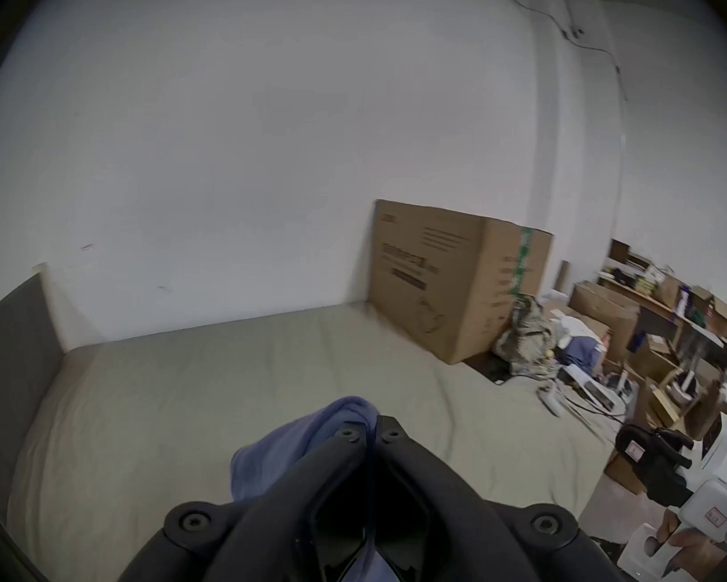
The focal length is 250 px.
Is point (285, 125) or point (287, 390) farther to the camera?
point (285, 125)

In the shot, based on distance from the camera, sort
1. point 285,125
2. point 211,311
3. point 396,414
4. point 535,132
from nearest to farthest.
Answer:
point 396,414 → point 285,125 → point 211,311 → point 535,132

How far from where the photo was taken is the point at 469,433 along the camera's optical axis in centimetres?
53.0

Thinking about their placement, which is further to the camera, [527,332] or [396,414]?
[527,332]

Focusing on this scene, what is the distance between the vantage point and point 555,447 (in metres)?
0.452

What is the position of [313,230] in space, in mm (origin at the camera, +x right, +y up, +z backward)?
(-213, 257, -1050)

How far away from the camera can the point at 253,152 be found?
0.814 metres

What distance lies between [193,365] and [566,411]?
1205 mm

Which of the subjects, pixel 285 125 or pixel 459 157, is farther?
pixel 459 157

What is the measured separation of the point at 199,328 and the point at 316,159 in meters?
0.825

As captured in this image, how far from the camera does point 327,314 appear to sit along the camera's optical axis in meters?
1.110

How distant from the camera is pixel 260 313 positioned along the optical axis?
1.052m

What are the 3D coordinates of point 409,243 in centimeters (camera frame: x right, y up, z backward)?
(17.9, 18.8, -97.0)

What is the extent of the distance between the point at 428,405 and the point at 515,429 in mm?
257

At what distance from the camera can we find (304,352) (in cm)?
81.8

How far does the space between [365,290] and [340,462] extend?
4.001ft

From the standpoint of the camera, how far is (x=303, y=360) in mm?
775

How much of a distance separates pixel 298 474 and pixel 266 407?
60.4cm

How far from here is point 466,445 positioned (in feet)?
1.622

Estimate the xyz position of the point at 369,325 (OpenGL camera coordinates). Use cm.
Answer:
(2.6, -14.2, -104.5)

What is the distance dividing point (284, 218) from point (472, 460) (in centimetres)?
102.1

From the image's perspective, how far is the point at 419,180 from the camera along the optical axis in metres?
1.197

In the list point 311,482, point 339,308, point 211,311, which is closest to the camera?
point 311,482
